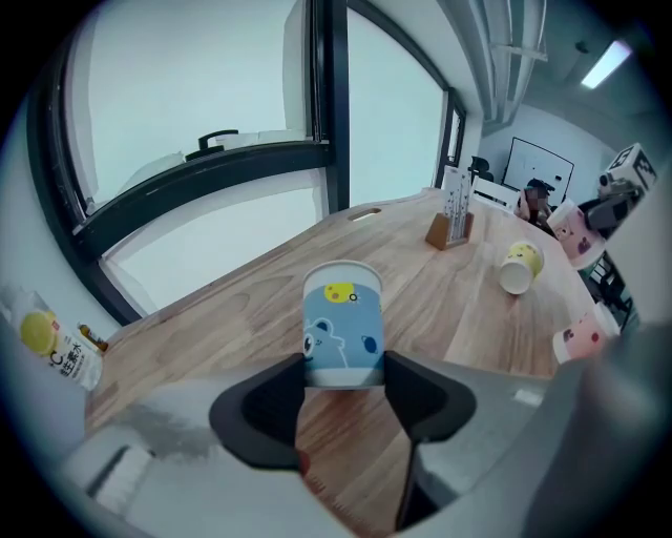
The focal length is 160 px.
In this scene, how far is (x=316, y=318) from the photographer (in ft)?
0.317

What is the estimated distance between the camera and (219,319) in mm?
160

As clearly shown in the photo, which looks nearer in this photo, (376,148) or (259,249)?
(259,249)

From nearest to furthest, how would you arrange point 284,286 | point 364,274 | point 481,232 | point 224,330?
point 364,274 → point 224,330 → point 284,286 → point 481,232

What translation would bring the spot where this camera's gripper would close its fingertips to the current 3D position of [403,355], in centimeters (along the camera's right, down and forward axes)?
(2.9, -0.6, -2.8)

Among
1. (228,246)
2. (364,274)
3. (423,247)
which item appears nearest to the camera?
(364,274)

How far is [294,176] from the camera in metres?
0.533

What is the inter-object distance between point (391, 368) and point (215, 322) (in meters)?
0.195

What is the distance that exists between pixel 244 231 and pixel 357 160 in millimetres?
618

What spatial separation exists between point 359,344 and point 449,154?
8.825ft

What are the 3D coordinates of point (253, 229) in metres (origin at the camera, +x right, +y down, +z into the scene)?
(-0.320, -0.161, 0.530)

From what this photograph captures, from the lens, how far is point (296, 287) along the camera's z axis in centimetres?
20.1

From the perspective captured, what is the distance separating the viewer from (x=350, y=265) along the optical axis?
0.354 ft

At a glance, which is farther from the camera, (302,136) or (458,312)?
(302,136)

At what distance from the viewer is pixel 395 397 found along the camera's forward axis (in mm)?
74

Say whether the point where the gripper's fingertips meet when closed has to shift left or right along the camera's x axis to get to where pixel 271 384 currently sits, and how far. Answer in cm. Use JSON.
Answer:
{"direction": "left", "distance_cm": 3.8}

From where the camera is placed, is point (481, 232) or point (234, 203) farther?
point (234, 203)

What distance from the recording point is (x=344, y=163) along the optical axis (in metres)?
0.568

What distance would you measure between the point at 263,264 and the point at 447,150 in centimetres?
220.8

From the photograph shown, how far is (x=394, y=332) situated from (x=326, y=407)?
0.093 m

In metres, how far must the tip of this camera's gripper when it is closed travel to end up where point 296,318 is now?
0.078

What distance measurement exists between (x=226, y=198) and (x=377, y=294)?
1.812 feet

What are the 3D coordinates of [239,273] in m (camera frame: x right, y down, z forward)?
(-0.157, 0.001, 0.223)

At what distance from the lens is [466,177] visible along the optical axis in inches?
8.83

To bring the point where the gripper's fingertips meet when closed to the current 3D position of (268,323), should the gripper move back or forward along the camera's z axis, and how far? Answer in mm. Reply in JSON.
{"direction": "forward", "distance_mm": 50}

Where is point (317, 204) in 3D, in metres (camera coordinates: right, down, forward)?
(-0.103, -0.313, 0.681)

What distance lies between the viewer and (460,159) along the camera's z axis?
173.5 centimetres
